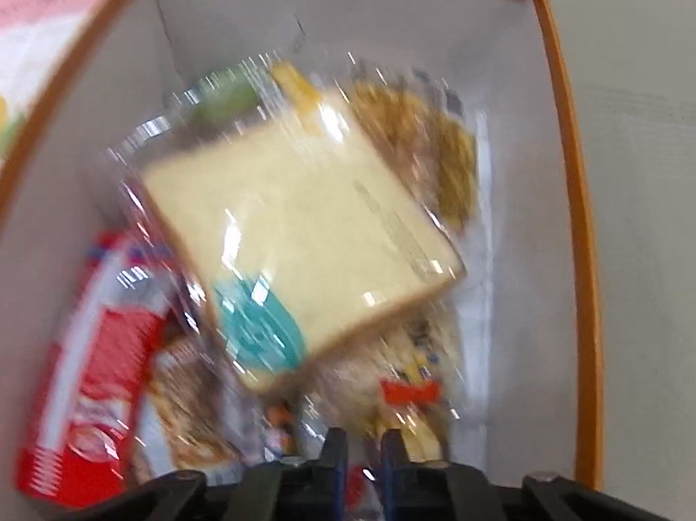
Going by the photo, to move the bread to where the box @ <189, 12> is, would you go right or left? left
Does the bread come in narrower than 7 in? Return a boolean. true
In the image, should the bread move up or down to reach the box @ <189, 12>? up
